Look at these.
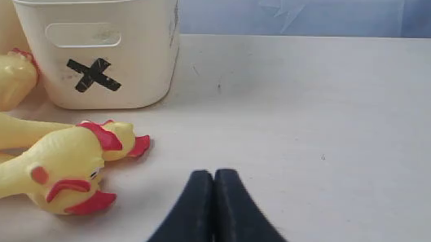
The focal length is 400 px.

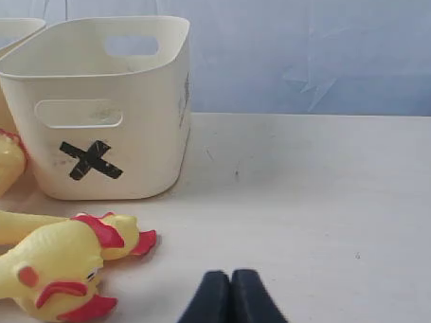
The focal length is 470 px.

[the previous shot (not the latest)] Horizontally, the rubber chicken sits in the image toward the left.
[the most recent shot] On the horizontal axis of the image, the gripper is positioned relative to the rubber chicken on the right.
